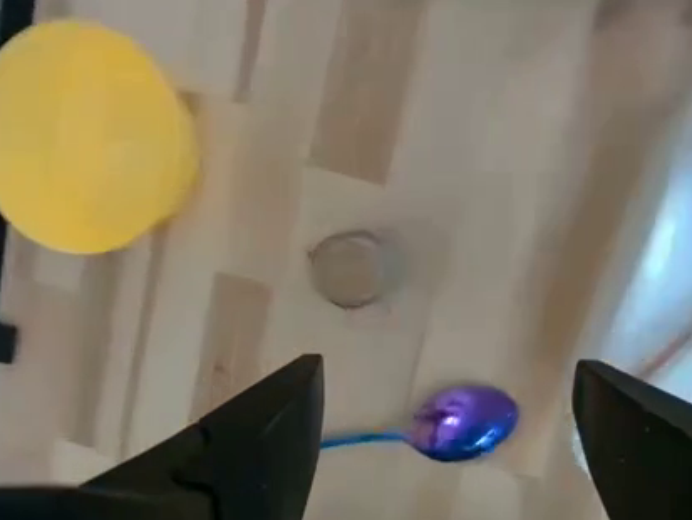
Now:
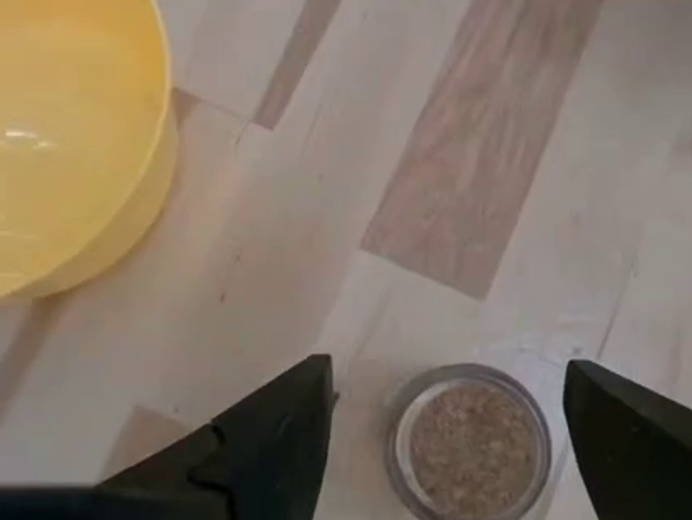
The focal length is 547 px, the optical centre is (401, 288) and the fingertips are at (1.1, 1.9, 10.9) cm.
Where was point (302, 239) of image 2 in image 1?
[273, 171]
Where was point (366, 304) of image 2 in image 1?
[314, 199]
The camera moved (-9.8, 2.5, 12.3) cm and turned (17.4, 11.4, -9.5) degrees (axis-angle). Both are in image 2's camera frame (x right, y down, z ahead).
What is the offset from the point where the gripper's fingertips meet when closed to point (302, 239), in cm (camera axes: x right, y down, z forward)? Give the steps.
Match in image 1: (273, 171)
Lens distortion: small
With the camera's turn undone = (273, 171) rotated by (-17.4, -11.4, 9.5) degrees = (164, 307)
Shift in x = 164 - 302 = -138 px
Pixels from centre = 164 - 401 = -237 px
Depth = (focal length * move right - pixels from centre * move ahead) / shift = (547 * (-9.8) - (-237) * 12.3) / (-138) = (-5360.6 - (-2915.1)) / (-138) = -2445.5 / (-138) = 17.7 cm
Right of the camera = (x - centre x) * depth / focal length = (302 - 401) * 17.7 / 547 = -3.2 cm
Down from the camera = (y - centre y) * depth / focal length = (239 - 288) * 17.7 / 547 = -1.6 cm
Offset = (right, down, depth) - fingertips = (-3.2, -1.6, 17.7) - (1.1, 1.9, 10.9) = (-4.3, -3.5, 6.8) cm
Is that point where the fingertips would close? no
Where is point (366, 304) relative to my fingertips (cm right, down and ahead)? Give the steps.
Match in image 1: (314, 199)
Lens distortion: small
With the camera's turn undone = (314, 199) rotated by (-17.4, -11.4, 9.5) degrees = (201, 343)
Shift in x = 201 - 366 = -165 px
Pixels from centre = 201 - 401 = -200 px
Depth = (focal length * move right - pixels from centre * move ahead) / shift = (547 * (-9.8) - (-200) * 12.3) / (-165) = (-5360.6 - (-2460)) / (-165) = -2900.6 / (-165) = 17.6 cm
Right of the camera = (x - centre x) * depth / focal length = (366 - 401) * 17.6 / 547 = -1.1 cm
Down from the camera = (y - centre y) * depth / focal length = (304 - 288) * 17.6 / 547 = 0.5 cm
Offset = (right, down, depth) - fingertips = (-1.1, 0.5, 17.6) - (1.1, 1.9, 10.9) = (-2.2, -1.4, 6.7) cm
Is that point where the fingertips would close? no
